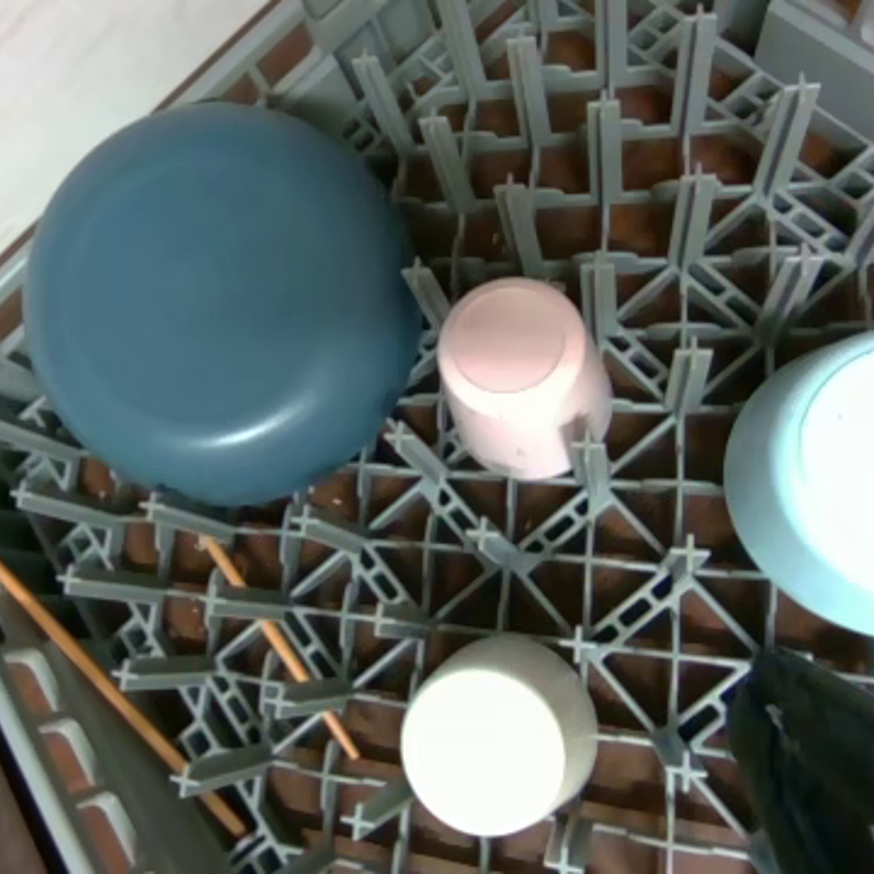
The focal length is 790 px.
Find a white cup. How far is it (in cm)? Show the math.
Pixel: (501, 712)
Endpoints: (435, 674), (563, 803)
Size in pixels = √((563 - 435)² + (803 - 674)²) = 182 px
Actual size ≈ 6.0 cm
Depth = focal length · actual size / size in pixels = 790 · 6.0 / 182 = 26.0 cm
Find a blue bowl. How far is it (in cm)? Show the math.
Pixel: (222, 311)
Endpoints: (32, 249), (413, 355)
Size in pixels = √((413 - 32)² + (355 - 249)²) = 395 px
Actual size ≈ 18.5 cm
Depth = focal length · actual size / size in pixels = 790 · 18.5 / 395 = 37.0 cm
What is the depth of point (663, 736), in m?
0.334
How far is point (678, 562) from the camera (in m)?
0.344
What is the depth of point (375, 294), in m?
0.351
